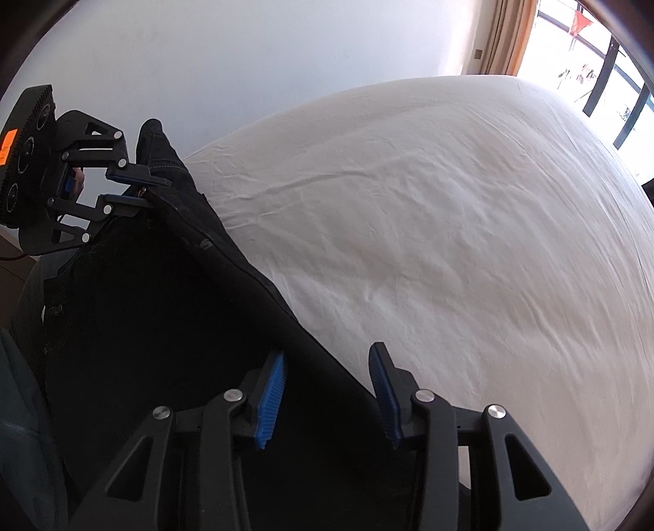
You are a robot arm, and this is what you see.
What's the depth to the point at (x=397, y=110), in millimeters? Roughly 261 millimeters from the viewpoint.
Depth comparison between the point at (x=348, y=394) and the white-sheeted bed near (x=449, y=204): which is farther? Looks like the white-sheeted bed near (x=449, y=204).
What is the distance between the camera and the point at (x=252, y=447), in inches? 2.4 inches or so.
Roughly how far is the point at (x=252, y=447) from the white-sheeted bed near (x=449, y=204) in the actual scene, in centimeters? Roughly 23.2 centimeters.
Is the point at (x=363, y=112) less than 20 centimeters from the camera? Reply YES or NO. NO
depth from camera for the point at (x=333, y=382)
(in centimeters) I'd estimate 12.2 centimeters.
